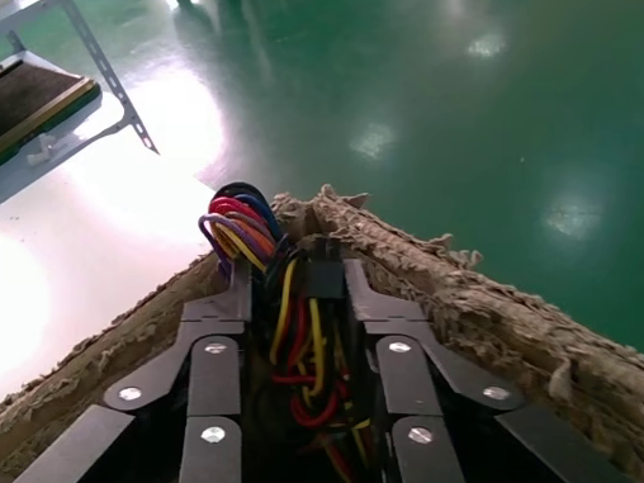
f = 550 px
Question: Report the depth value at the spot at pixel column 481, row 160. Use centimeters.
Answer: Roughly 164.5 cm.

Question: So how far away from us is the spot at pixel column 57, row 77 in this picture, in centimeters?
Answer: Roughly 171.7 cm.

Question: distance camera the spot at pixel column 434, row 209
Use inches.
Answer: 61.6 in, roughly.

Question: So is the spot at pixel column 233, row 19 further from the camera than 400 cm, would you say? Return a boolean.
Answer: false

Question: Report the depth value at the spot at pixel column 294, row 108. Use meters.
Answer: About 2.126 m.

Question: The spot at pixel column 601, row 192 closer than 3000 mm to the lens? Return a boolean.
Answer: true

